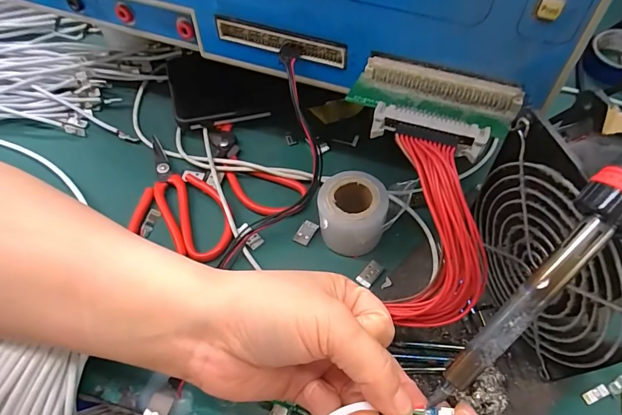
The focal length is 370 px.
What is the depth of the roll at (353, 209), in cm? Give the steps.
Edges: (352, 171), (352, 257)
True size ≈ 6.2 cm
Size in pixels = 257 - 171 = 86 px
Depth = focal length · true size / size in pixels = 370 · 6.2 / 86 = 26.7 cm
